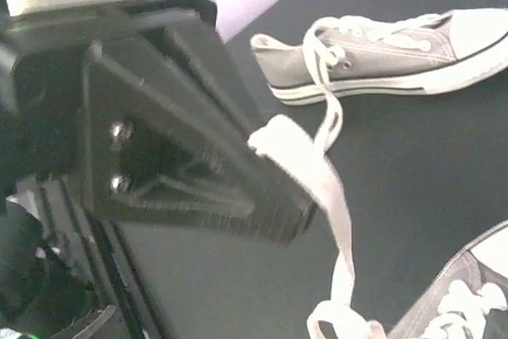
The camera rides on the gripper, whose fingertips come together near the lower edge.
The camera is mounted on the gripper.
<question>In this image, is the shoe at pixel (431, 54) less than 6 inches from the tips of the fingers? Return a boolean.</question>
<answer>false</answer>
